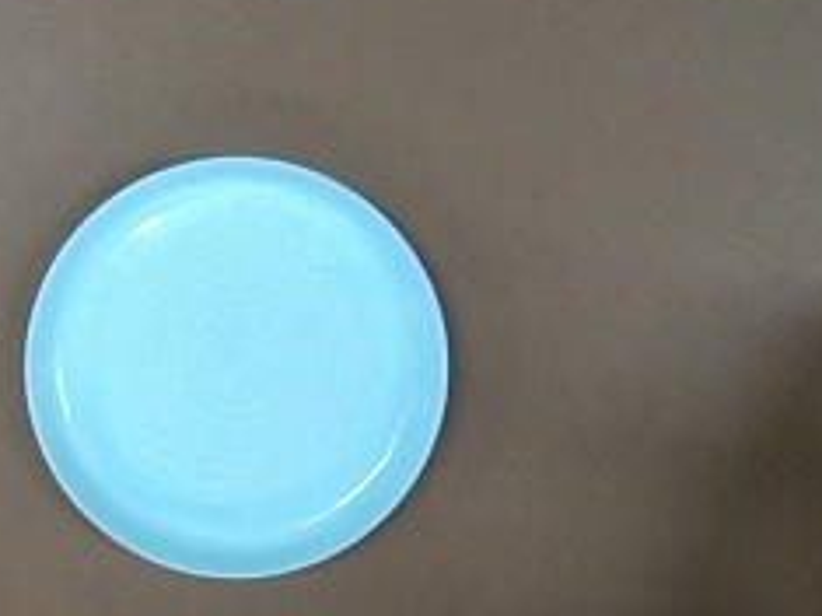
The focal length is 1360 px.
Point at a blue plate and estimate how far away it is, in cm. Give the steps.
Pixel: (236, 327)
Edge pixels: (26, 367), (445, 367)
Apparent size = 445 − 26 = 419 px
Actual size ≈ 18.5 cm
Depth = focal length × actual size ÷ apparent size = 1360 × 18.5 ÷ 419 = 60.0 cm
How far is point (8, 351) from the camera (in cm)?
61.4
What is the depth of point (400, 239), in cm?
58.7
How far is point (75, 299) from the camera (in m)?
0.597
